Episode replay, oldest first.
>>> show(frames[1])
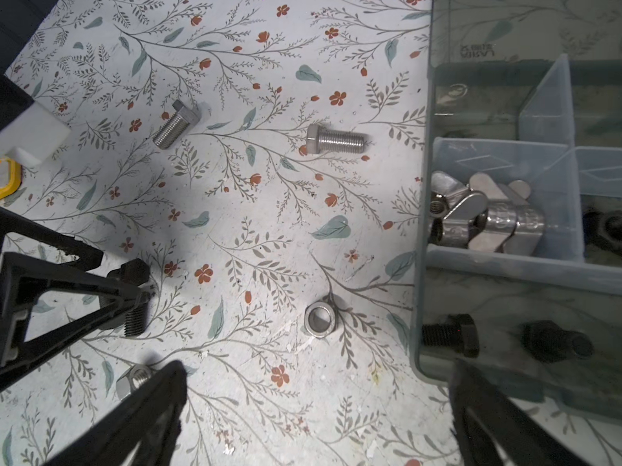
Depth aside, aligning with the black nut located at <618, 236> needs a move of 19 centimetres to the right and 1 centimetre up.
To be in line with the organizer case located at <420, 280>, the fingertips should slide 6 centimetres to the right.
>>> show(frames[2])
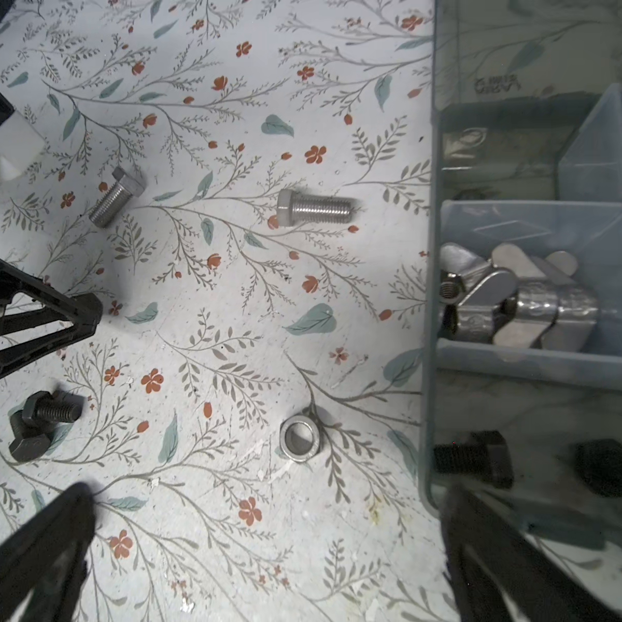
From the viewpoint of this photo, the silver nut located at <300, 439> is 21 centimetres away.
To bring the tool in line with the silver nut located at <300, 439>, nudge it right.
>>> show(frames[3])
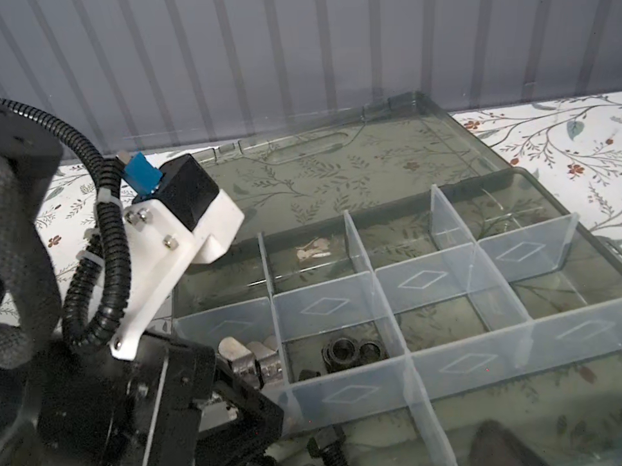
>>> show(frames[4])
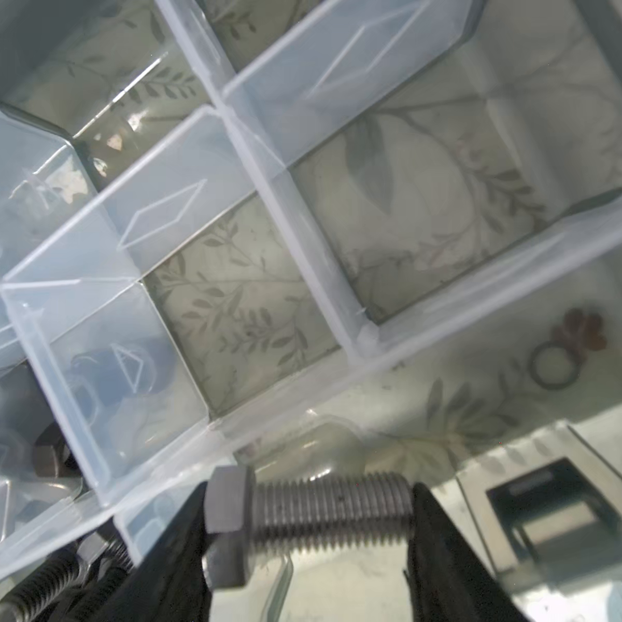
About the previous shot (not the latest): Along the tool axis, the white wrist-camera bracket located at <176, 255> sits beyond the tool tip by 11 centimetres.
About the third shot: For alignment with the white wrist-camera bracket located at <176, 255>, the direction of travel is left.
